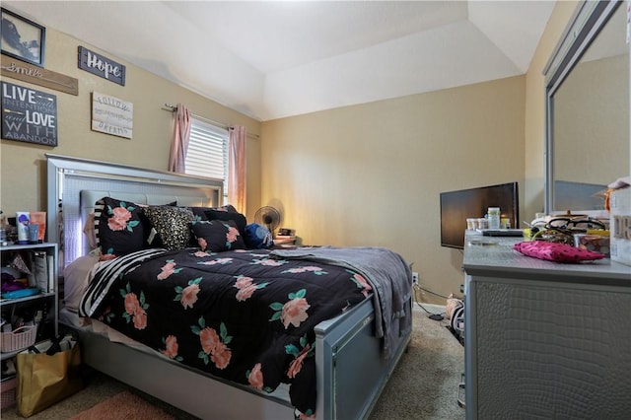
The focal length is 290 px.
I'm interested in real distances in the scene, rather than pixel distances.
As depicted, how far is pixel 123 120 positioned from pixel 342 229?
8.71ft

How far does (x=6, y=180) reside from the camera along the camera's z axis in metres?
1.97

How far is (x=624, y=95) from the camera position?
1090 millimetres

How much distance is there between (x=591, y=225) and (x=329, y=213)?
2.93m

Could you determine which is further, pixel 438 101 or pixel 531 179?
pixel 438 101

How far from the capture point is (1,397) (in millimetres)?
1684

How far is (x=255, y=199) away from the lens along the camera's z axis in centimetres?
441

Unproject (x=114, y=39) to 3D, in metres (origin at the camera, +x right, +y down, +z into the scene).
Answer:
(-1.70, -1.44, 2.50)

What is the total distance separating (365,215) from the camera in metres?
3.76

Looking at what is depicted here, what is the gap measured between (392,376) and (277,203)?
2.89 m

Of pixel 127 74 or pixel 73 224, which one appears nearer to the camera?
pixel 73 224

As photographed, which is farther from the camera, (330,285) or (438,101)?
(438,101)

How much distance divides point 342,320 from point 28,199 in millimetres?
2345

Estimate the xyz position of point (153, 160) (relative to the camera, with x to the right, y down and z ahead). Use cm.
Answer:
(-162, -50, 295)

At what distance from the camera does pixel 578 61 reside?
5.08ft

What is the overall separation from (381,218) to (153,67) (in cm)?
293

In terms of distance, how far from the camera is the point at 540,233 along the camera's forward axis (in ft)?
3.98

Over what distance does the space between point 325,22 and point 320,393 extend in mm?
3010

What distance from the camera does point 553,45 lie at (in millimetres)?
2047

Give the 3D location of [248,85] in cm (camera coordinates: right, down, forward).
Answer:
(-86, -162, 382)

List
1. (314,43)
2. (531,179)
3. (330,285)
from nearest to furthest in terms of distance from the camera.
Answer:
(330,285) < (531,179) < (314,43)

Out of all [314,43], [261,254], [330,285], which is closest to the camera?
[330,285]

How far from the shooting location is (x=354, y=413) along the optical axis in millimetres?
1342
